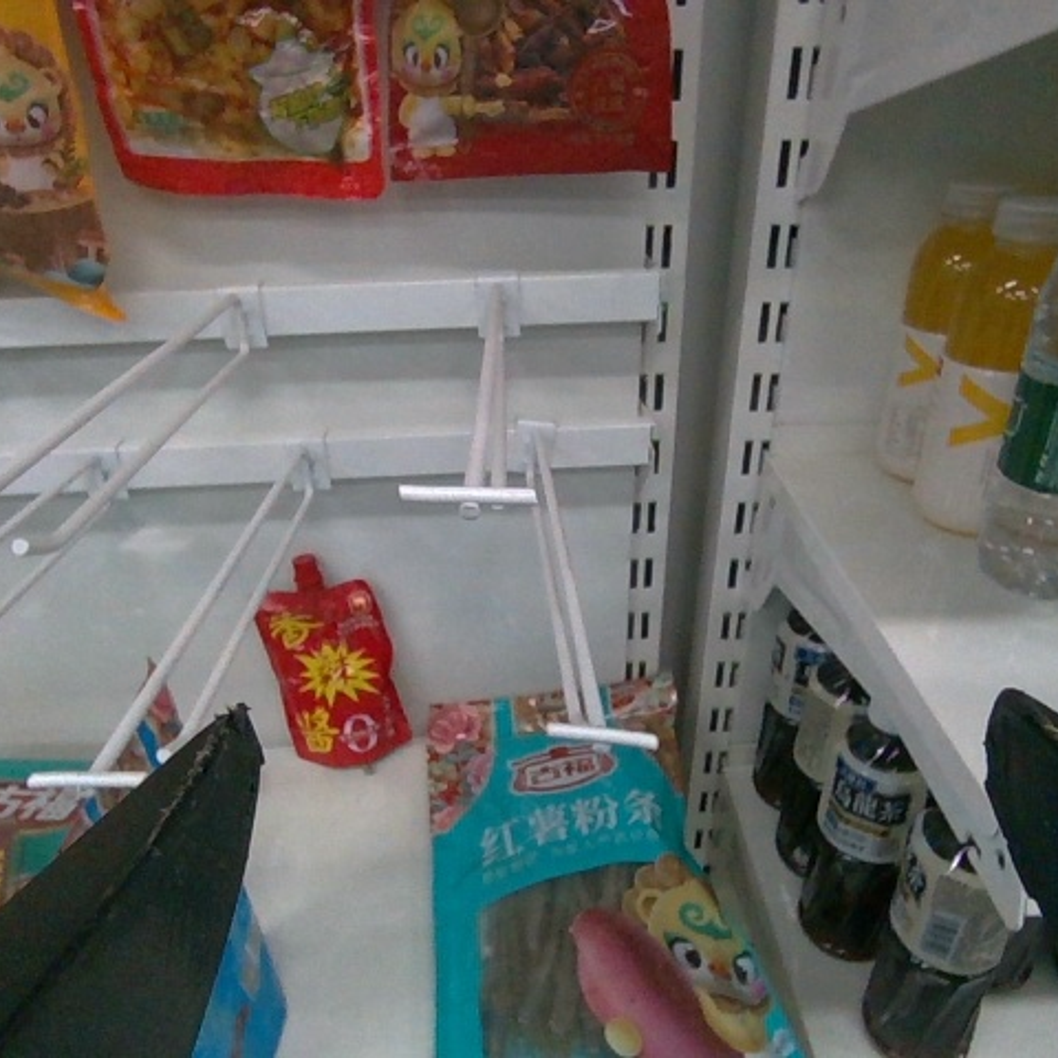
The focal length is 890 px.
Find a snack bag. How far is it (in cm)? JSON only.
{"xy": [232, 98], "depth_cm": 45.1}
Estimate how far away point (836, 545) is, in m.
0.518
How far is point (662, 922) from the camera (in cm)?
51.9
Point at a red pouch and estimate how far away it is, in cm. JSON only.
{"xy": [325, 633], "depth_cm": 65.8}
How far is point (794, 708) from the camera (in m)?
0.661
